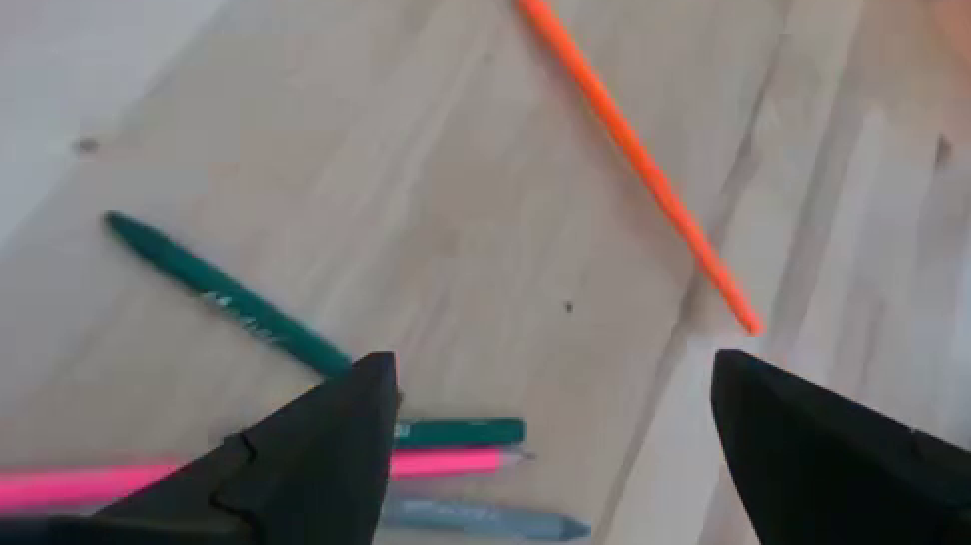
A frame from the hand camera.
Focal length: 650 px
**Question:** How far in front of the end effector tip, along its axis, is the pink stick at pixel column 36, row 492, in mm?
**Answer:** 18 millimetres or so.

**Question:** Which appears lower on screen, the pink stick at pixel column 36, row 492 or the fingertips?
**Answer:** The pink stick at pixel column 36, row 492 is lower in the photo.

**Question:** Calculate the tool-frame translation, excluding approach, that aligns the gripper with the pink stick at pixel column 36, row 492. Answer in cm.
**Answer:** It's 11.1 centimetres left and 3.8 centimetres down.

